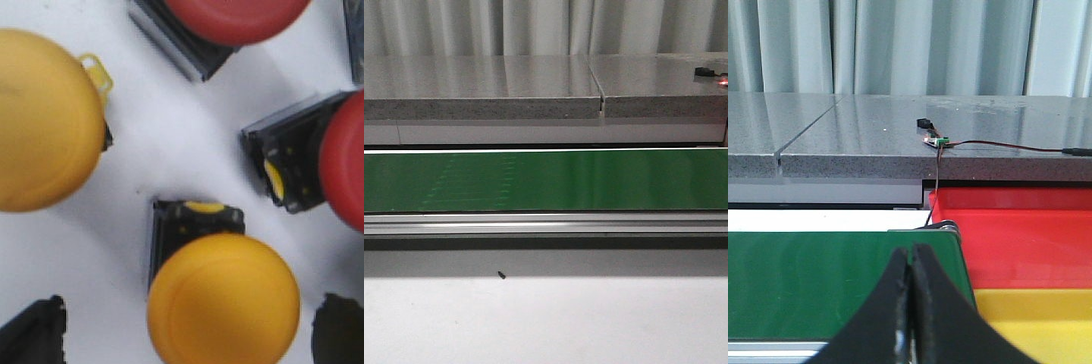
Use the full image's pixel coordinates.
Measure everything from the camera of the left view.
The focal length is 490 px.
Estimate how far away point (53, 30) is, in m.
0.172
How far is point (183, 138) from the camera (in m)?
0.185
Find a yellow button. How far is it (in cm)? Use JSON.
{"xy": [222, 310], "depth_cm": 11.7}
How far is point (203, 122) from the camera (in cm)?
18.5
